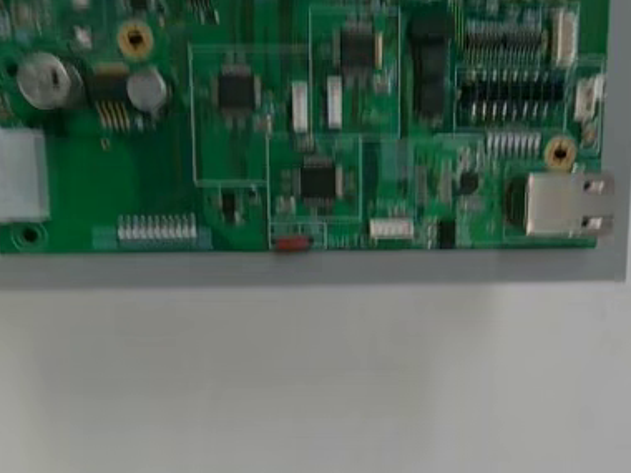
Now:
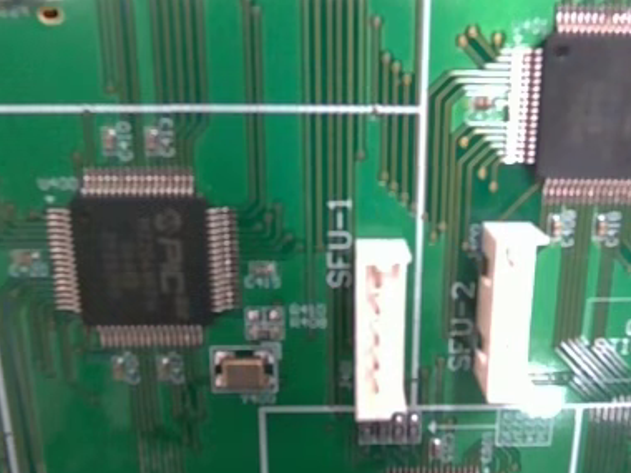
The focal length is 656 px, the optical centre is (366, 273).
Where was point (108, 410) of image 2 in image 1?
[223, 136]
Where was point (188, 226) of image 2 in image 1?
[248, 79]
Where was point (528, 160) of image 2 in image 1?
[338, 63]
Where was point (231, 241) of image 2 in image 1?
[260, 85]
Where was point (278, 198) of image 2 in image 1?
[272, 72]
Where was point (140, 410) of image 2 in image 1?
[232, 136]
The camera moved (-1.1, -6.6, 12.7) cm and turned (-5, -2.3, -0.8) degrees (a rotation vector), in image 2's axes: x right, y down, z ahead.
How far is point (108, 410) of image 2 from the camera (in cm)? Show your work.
In image 1: (223, 136)
Lens distortion: small
Without the rotation = (223, 136) rotated by (5, 2.3, 0.8) degrees = (250, 74)
Parallax in y = 74 - 410 = -336 px
Pixels from centre = 74 - 273 = -199 px
Depth = (focal length · move down - pixels from centre · move ahead) / parallax = (656 · (-6.6) - (-199) · 12.7) / (-336) = (-4329.6 - (-2527.3)) / (-336) = -1802.3 / (-336) = 5.4 cm
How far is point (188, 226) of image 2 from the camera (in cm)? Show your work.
In image 1: (248, 79)
Lens distortion: small
Without the rotation = (248, 79) rotated by (5, 2.3, 0.8) degrees = (275, 15)
Parallax in y = 15 - 226 = -211 px
Pixels from centre = 15 - 273 = -258 px
Depth = (focal length · move down - pixels from centre · move ahead) / parallax = (656 · (-6.6) - (-258) · 12.7) / (-211) = (-4329.6 - (-3276.6)) / (-211) = -1053 / (-211) = 5.0 cm
